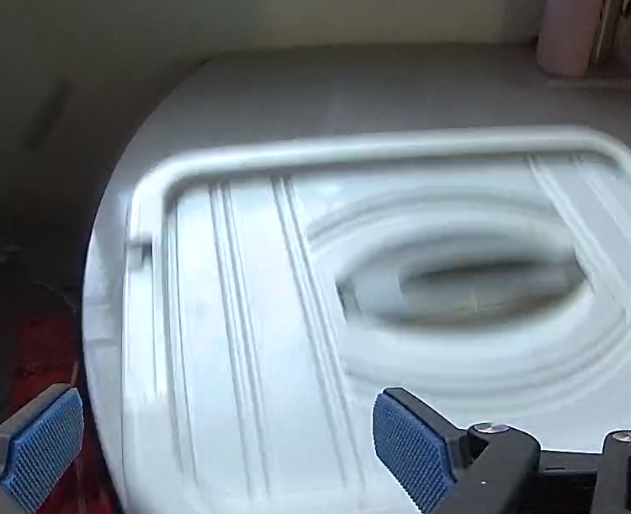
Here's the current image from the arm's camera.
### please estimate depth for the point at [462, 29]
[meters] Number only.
0.930

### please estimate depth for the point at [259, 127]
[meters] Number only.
0.755

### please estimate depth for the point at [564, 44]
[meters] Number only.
0.847

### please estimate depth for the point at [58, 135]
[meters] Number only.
0.921

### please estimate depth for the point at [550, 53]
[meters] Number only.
0.868

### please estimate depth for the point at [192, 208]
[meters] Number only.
0.354

